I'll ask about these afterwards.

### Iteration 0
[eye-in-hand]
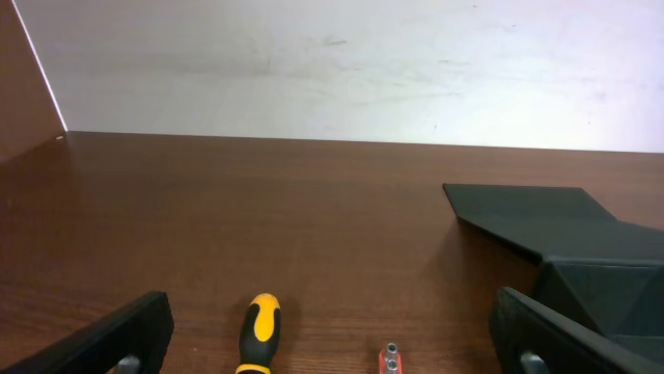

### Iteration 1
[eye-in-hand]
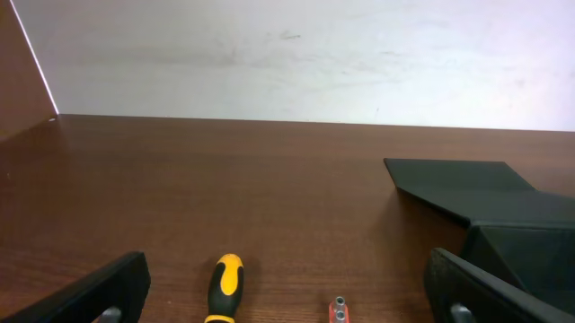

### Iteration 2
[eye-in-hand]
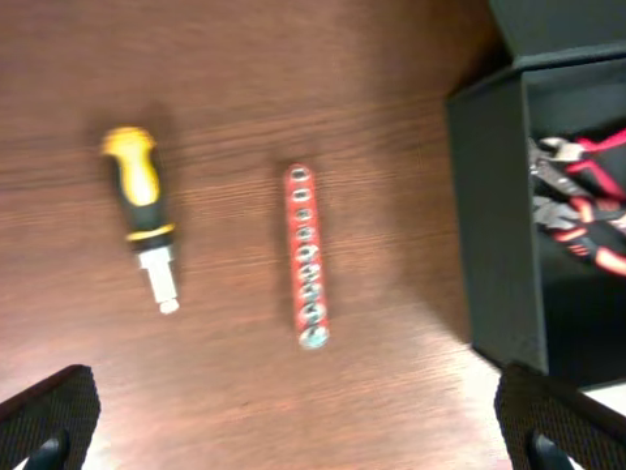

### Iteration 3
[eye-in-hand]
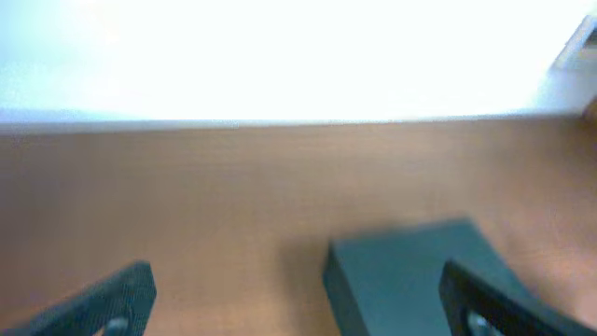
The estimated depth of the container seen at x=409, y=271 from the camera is 0.343 m.
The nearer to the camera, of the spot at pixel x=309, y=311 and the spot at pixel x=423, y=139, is the spot at pixel x=309, y=311.
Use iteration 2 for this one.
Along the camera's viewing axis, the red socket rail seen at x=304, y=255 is 0.283 m out.
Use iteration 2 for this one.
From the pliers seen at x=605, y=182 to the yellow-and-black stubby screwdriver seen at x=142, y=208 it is 0.311 m.
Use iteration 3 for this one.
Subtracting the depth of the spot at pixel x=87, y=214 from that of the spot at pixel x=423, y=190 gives 0.120 m.
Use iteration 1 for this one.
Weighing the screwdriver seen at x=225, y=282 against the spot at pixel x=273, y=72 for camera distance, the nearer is the screwdriver seen at x=225, y=282.
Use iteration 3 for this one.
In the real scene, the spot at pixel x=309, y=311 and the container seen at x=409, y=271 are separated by 0.135 m, point to point.
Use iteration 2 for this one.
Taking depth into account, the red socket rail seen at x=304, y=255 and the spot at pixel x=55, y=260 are 0.164 m apart.
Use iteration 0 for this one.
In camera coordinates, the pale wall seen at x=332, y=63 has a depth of 0.559 m.
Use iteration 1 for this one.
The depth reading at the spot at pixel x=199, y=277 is 0.288 m.
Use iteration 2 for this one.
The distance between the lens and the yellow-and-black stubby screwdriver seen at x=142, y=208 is 0.247 m.
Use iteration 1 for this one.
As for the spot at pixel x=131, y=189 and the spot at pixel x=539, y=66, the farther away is the spot at pixel x=539, y=66.
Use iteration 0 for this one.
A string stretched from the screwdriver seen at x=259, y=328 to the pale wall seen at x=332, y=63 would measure 0.443 m.
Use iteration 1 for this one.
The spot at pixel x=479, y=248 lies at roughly 0.239 m from the camera.
